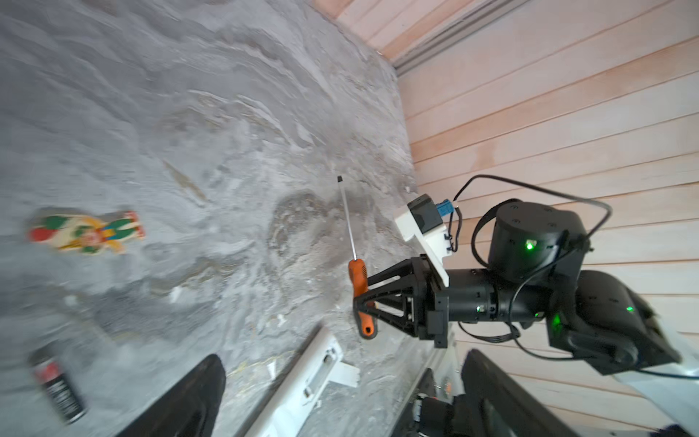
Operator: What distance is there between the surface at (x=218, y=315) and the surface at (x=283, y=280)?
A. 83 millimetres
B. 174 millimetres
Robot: A.
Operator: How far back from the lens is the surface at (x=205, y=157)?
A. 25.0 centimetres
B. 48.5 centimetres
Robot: A.
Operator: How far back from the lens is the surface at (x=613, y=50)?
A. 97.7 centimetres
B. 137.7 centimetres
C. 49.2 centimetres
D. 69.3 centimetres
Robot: C.
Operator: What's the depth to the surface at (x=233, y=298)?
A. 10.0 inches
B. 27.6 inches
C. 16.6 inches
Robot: A.
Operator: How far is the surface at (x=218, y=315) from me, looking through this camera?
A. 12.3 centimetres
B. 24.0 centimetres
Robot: B.
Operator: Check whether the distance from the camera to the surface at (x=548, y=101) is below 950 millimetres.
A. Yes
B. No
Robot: A.
